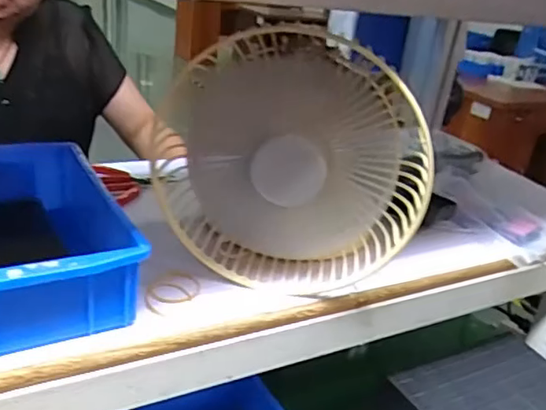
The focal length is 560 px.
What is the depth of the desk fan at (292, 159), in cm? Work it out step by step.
Edges: (151, 161), (435, 159)
Real size ≈ 21.4 cm
Size in the image = sqrt((435 - 151)^2 + (161 - 159)^2) = 284 px
Depth = focal length * real size / size in the image = 560 * 21.4 / 284 = 42.2 cm
